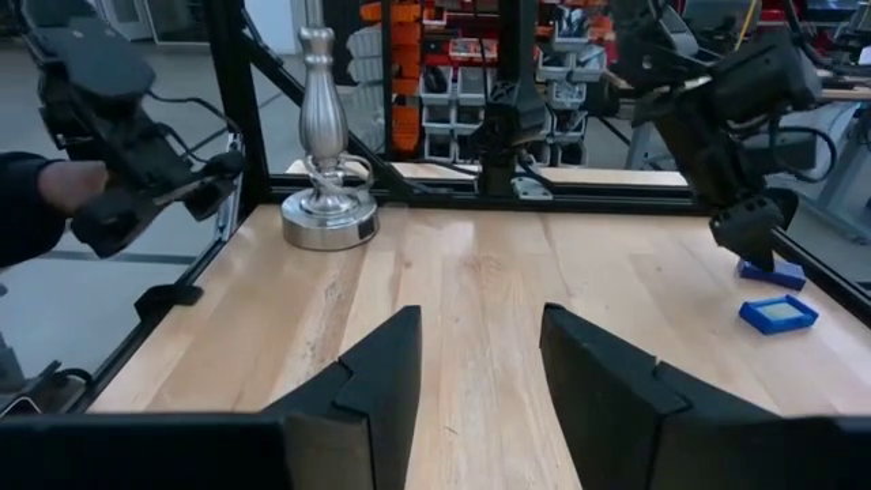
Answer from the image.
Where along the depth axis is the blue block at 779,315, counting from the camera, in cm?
roughly 43.3 cm
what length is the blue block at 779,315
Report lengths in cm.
roughly 6.8 cm
